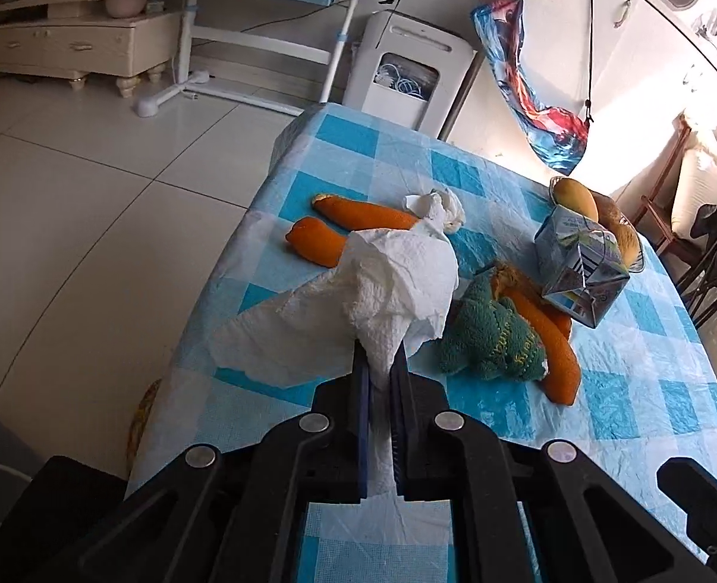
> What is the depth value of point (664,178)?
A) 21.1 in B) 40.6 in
B)
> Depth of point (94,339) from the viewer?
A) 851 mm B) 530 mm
B)
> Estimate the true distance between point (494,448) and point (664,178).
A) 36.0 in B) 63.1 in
B)
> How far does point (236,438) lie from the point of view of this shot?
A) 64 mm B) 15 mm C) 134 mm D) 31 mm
C)
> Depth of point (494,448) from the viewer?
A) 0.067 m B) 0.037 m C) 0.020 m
A)
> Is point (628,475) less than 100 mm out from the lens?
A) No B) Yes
A)
